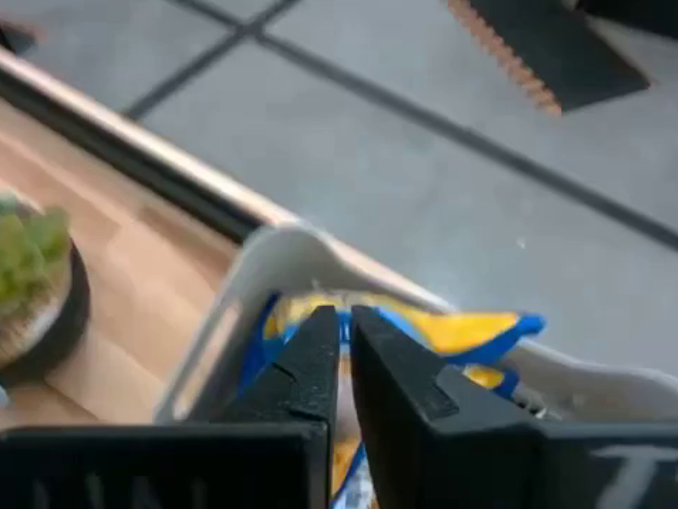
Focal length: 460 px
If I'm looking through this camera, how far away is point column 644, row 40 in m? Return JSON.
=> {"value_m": 1.90}
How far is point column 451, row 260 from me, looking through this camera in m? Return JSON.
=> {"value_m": 1.31}
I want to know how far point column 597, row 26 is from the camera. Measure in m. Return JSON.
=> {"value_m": 1.93}
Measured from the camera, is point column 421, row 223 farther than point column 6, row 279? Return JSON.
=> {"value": true}
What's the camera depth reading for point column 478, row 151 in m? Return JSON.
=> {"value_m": 1.53}
